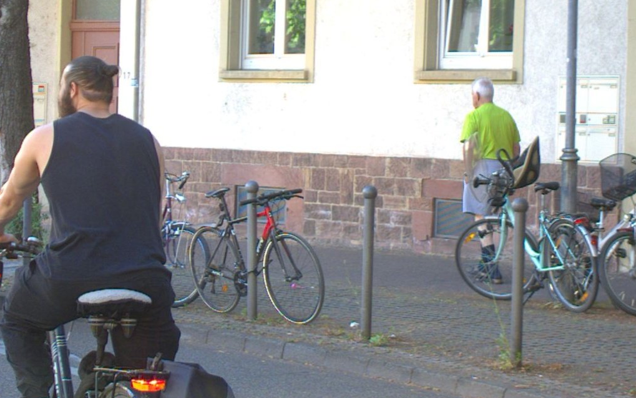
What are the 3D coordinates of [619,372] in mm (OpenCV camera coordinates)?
(1818, 1038, 13034)

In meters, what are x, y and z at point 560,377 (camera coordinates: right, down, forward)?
(1.44, 1.05, 12.82)

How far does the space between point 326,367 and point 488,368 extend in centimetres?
131

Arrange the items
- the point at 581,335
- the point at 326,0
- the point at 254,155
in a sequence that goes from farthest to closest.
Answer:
the point at 326,0
the point at 254,155
the point at 581,335

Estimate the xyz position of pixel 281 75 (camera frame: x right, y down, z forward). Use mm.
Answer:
(-399, -1341, 23384)

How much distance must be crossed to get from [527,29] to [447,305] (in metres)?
5.65

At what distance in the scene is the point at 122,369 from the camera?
681 cm

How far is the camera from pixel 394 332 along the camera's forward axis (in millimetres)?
15175

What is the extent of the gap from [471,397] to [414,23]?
9.78 metres

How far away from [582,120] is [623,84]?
0.61 meters

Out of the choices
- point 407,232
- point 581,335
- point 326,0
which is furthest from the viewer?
point 326,0

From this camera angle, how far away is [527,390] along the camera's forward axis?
12.4 metres

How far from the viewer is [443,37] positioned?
71.4 feet

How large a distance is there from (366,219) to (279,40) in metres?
2.78

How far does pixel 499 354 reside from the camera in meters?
13.9

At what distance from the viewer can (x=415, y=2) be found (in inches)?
870

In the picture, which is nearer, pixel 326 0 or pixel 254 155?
pixel 254 155

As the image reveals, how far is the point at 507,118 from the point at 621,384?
6589 millimetres

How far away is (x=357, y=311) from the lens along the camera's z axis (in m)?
16.5

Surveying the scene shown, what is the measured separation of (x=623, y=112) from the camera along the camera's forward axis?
19.9 meters

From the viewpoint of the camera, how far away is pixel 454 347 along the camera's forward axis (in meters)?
14.3

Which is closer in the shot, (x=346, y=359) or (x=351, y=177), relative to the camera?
(x=346, y=359)
